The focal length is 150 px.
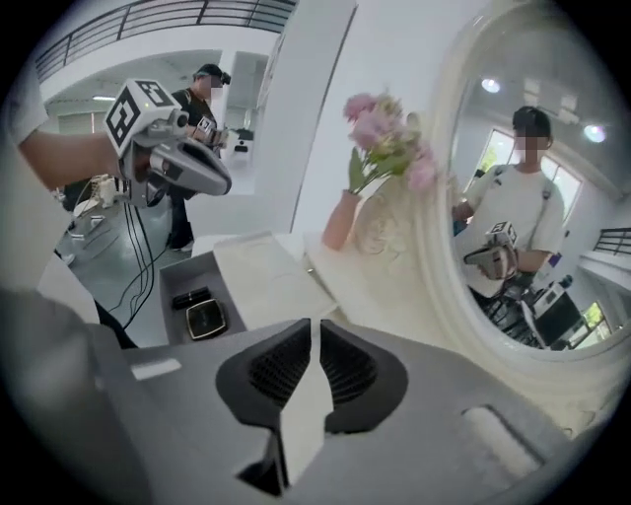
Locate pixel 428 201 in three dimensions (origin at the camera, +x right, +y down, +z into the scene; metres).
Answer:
(0.184, -0.075, 0.205)

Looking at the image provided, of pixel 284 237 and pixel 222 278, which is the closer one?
pixel 222 278

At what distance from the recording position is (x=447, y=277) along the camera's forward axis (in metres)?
0.187

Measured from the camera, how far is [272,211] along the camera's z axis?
840 millimetres

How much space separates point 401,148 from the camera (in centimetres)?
15.1

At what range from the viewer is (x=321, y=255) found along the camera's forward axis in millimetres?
331

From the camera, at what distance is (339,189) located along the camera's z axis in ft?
1.618

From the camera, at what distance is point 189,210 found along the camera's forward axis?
63.7cm

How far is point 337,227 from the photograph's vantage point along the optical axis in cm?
32.5

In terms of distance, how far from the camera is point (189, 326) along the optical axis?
0.190m

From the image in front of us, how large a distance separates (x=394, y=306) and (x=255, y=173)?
77.8 centimetres

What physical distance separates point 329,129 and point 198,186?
1.958ft

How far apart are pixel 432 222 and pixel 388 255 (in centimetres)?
11.4

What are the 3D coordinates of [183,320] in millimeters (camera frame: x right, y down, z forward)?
(-243, 133, 206)

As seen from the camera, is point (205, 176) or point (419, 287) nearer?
point (205, 176)

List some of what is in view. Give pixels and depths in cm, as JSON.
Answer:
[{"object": "lipstick", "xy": [189, 297], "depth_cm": 22.7}]

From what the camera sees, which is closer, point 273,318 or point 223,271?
point 273,318

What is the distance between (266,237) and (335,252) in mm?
171
